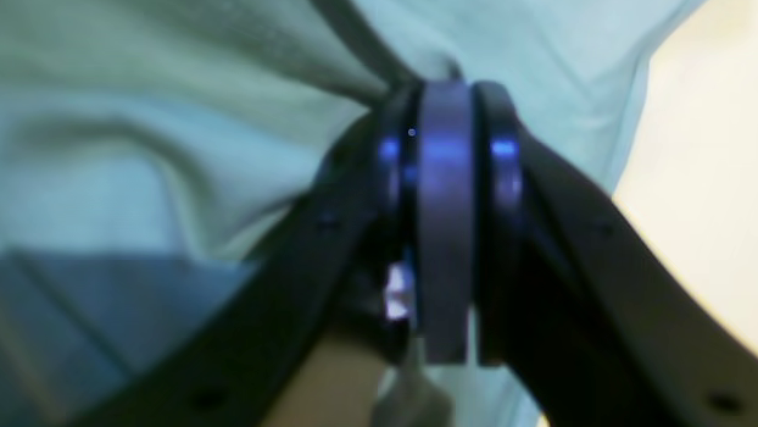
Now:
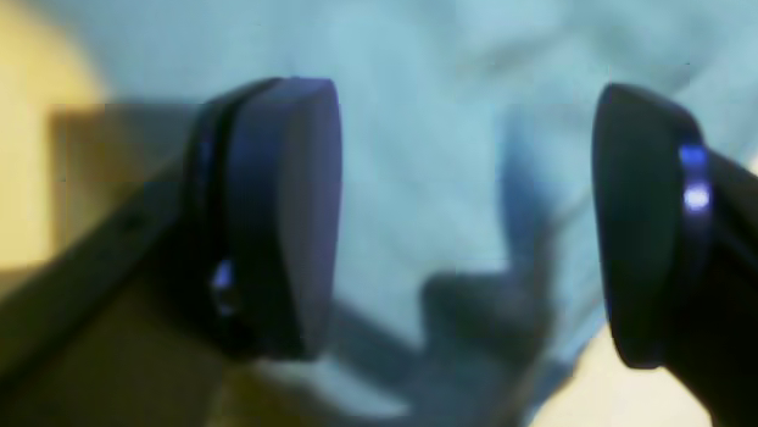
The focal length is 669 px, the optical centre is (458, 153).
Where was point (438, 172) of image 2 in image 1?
hidden
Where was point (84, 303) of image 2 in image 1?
on the gripper
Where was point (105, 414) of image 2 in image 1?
on the gripper
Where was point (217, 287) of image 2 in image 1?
on the gripper
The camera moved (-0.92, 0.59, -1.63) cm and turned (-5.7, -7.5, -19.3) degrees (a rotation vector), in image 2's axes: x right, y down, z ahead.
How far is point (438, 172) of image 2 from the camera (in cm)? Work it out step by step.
Match in image 1: hidden, so can't triangulate
Depth ≈ 16.1 cm
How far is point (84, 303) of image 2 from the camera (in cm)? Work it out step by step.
Match in image 1: it moves with the camera, so can't triangulate
Depth ≈ 6.6 cm
